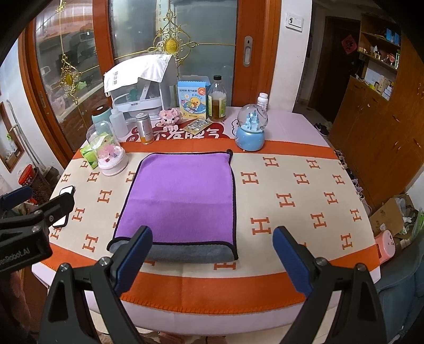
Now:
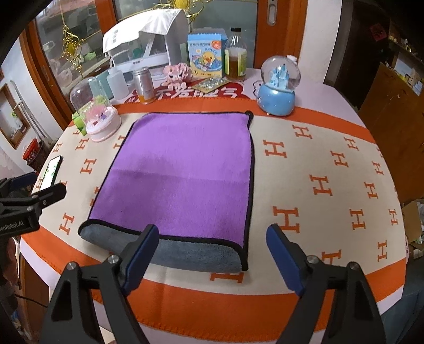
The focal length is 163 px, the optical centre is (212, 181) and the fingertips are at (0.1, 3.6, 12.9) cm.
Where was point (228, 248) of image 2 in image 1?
[224, 246]
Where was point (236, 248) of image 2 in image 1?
[229, 245]
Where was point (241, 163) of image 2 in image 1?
[226, 190]
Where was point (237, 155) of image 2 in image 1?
[223, 185]
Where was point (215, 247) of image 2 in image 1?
[215, 246]
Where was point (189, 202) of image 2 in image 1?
[193, 219]
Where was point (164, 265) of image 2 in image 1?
[181, 262]
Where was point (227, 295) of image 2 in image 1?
[227, 279]
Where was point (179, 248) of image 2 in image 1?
[191, 250]
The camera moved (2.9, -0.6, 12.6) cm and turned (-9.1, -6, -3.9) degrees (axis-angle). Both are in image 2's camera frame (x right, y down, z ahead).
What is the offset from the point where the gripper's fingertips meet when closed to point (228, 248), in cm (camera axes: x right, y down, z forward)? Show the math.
In image 1: (224, 246)
Lens distortion: too large to triangulate
Depth ≈ 20.7 cm
Right of the camera ≈ 2.2 cm
Down from the camera ≈ 9.0 cm
From the fingertips = (right, down, depth) − fingertips = (2.2, 9.0, 20.7) − (0.1, 3.6, 12.9) = (2.1, 5.4, 7.8) cm
Between the fingers? no
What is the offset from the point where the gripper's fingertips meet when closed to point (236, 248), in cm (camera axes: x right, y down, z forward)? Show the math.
In image 1: (229, 245)
Lens distortion: small
With the camera's turn undone = (229, 245) rotated by (9.1, 6, 3.9) degrees = (242, 219)
Disparity in y = 219 − 248 = -29 px
Pixels from centre = 219 − 181 = 38 px
Depth = (focal length × move down − pixels from centre × move ahead) / disparity = (163 × (-0.6) − 38 × 12.6) / (-29) = (-97.8 − 478.8) / (-29) = -576.6 / (-29) = 19.9 cm
Right of the camera ≈ 3.1 cm
Down from the camera ≈ 8.7 cm
From the fingertips = (right, down, depth) − fingertips = (3.1, 8.7, 19.9) − (0.1, 3.6, 12.9) = (3.0, 5.1, 7.0) cm
Between the fingers? no
